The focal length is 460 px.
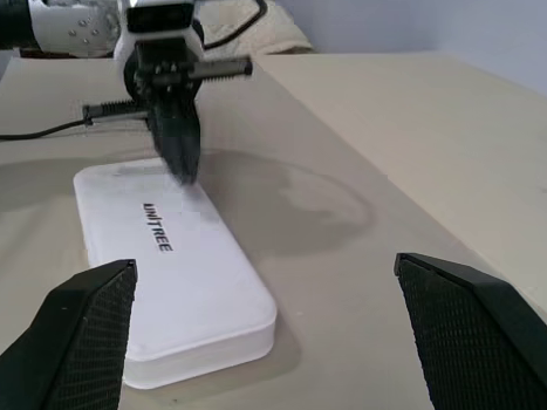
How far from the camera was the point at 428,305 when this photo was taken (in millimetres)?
91

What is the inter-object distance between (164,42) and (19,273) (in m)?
0.170

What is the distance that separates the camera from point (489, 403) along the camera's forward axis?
0.070m

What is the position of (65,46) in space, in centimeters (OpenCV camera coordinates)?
(-15.7, -12.0, 34.1)

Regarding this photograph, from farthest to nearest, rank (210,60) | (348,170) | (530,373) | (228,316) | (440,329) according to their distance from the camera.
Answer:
1. (348,170)
2. (210,60)
3. (228,316)
4. (440,329)
5. (530,373)

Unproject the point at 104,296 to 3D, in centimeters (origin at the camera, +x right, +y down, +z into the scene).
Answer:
(-3.0, 1.6, 7.8)

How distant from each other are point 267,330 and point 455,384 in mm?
151

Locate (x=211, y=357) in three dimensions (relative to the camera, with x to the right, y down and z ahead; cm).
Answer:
(-2.9, 7.2, 21.3)

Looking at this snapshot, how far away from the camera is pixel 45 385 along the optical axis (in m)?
0.056

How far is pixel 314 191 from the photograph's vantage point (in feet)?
1.282

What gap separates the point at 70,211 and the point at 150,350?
16.6 centimetres

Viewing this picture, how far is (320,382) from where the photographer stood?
0.224 meters

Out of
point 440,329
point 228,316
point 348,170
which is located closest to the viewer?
point 440,329

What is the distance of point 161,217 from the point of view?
0.957ft

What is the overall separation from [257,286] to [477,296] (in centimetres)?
17.2

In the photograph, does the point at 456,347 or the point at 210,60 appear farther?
the point at 210,60

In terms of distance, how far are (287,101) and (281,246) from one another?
0.307 meters

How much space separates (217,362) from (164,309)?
36 mm

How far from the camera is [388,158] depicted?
1.522 feet

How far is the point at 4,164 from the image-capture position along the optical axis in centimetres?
37.7

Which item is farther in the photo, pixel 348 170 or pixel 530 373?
pixel 348 170

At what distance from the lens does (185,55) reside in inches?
11.92

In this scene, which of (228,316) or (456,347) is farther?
(228,316)
